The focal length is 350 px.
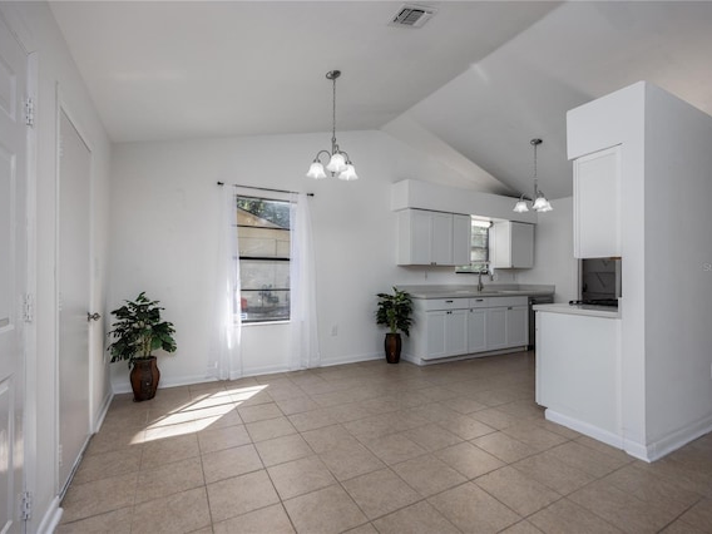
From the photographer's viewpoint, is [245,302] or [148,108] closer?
[148,108]

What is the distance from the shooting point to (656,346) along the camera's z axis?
97.4 inches

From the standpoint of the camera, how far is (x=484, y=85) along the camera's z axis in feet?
12.6

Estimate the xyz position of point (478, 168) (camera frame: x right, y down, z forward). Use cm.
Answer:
(197, -159, 579)

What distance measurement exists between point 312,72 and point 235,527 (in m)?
3.14

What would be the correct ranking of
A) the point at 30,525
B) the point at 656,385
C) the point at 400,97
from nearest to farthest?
the point at 30,525 < the point at 656,385 < the point at 400,97

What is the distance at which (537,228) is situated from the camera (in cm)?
639

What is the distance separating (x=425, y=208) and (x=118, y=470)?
4.41 meters

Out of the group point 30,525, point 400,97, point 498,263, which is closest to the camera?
point 30,525

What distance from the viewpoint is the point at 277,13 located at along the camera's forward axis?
2108mm

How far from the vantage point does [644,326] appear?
2402 mm

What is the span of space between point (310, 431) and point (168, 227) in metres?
2.58

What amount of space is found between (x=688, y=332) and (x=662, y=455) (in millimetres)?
940

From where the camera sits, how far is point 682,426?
2.64m

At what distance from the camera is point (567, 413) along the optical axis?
290cm

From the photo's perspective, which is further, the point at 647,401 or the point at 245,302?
the point at 245,302

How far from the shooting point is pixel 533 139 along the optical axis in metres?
4.52

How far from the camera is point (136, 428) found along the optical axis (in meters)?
2.77

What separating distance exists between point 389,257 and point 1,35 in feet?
14.3

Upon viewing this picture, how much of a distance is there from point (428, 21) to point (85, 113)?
251cm

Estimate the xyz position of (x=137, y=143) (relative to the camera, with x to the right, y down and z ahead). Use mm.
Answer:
(-2283, -1287, 3634)

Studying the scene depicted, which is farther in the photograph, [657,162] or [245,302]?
[245,302]

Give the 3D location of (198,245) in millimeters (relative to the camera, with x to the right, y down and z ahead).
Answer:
(-1756, -245, 3901)
